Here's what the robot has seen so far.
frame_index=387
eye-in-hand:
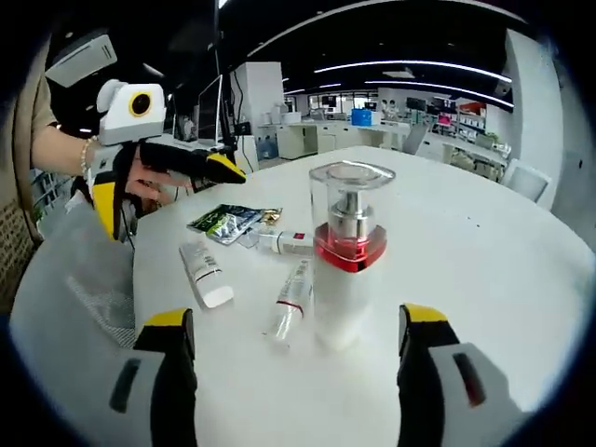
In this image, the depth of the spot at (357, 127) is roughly 229.4cm.
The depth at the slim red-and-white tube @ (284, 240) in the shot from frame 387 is 28.3cm.
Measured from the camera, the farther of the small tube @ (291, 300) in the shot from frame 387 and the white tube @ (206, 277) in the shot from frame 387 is the white tube.
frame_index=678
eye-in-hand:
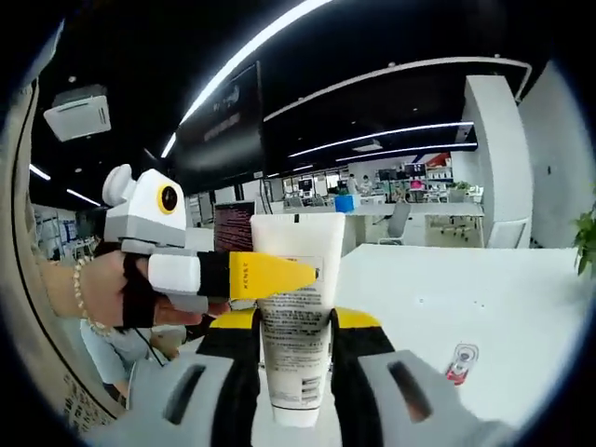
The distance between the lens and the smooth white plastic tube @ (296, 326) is 10.3cm.
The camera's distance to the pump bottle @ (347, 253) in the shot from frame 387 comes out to 9.9cm.
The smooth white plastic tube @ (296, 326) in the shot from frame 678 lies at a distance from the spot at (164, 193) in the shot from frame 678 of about 14.6cm.
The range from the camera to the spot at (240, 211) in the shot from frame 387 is 42.5cm.
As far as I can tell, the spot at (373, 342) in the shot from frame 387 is 16.0cm from the camera.
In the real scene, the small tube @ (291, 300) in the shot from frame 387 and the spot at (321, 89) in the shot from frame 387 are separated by 625.1cm, point to point.
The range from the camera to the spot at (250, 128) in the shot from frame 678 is 45.6cm.
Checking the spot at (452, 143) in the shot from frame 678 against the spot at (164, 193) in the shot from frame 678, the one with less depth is the spot at (164, 193) in the shot from frame 678.
